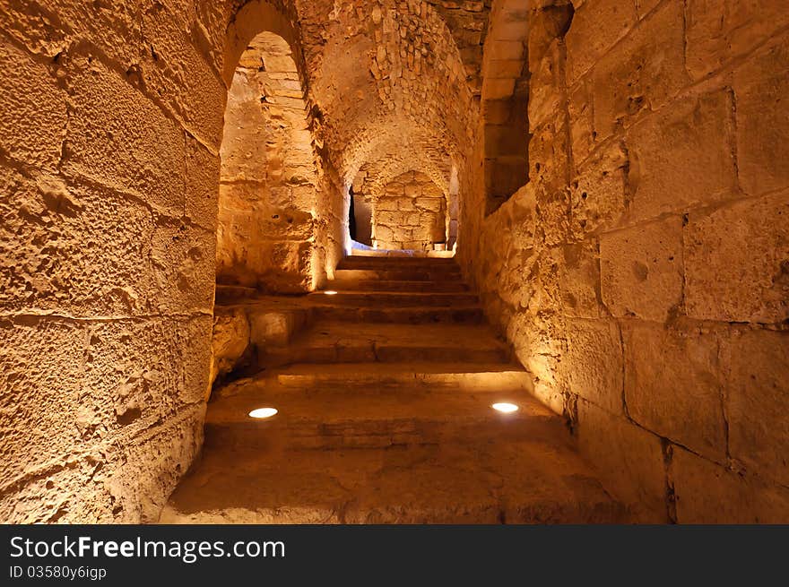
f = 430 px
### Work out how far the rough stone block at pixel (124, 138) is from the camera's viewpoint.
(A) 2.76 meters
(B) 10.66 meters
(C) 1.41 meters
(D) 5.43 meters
(C) 1.41 meters

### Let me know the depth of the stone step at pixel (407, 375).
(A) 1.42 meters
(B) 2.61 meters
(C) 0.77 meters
(B) 2.61 meters

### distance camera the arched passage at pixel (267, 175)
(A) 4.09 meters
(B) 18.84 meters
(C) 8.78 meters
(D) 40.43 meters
(A) 4.09 meters

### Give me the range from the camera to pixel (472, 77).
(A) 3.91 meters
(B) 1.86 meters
(A) 3.91 meters

